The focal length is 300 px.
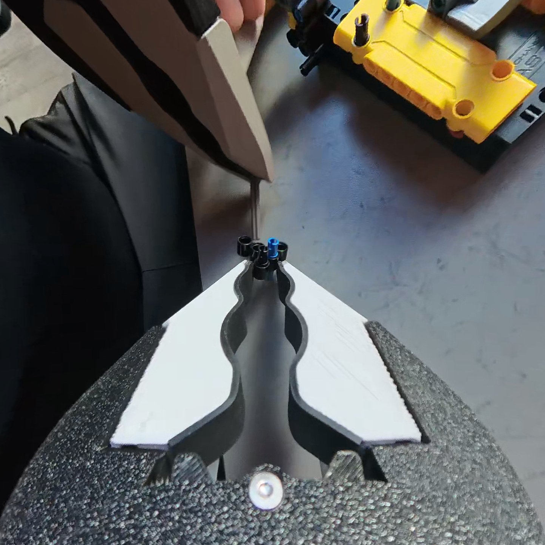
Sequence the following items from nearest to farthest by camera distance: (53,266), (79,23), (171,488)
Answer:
(171,488), (79,23), (53,266)

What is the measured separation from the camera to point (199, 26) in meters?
0.100

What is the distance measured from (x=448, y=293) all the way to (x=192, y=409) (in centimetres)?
11.9

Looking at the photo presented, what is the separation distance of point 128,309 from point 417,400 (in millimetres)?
251

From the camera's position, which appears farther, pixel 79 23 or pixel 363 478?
pixel 79 23

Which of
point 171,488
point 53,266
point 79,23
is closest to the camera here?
point 171,488

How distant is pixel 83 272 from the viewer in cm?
24.1

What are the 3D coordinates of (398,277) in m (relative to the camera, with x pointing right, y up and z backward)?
(0.058, -0.004, -0.142)

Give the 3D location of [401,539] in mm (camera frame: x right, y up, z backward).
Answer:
(19, -41, -43)

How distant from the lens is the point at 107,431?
6.1 cm

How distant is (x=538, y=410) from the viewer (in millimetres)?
119

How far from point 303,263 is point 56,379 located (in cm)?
20.1

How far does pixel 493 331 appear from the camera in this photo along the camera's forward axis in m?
0.128

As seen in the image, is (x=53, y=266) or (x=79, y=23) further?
(x=53, y=266)

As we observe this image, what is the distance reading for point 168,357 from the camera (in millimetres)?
81

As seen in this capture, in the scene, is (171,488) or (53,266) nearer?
(171,488)

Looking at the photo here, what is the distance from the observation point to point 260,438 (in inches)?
5.84

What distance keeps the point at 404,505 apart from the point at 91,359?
0.826ft

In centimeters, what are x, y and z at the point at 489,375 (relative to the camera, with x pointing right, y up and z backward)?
(9.1, -4.5, -12.6)

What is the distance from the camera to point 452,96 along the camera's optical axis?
0.115 meters

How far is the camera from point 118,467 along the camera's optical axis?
55mm

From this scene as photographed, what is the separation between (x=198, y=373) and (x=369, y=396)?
0.141ft

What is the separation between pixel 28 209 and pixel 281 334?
0.699ft
